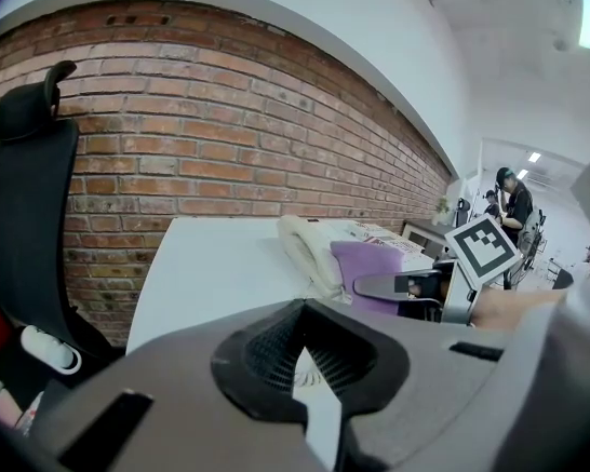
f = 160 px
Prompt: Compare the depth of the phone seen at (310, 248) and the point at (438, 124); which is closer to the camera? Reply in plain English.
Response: Pretty sure it's the phone seen at (310, 248).

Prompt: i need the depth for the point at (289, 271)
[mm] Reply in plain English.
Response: Roughly 326mm.

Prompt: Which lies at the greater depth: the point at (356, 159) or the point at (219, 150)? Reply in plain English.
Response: It would be the point at (356, 159).

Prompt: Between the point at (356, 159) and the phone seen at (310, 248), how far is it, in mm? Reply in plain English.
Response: It's about 639mm.

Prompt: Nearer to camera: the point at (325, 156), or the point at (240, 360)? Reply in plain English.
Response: Going with the point at (240, 360).

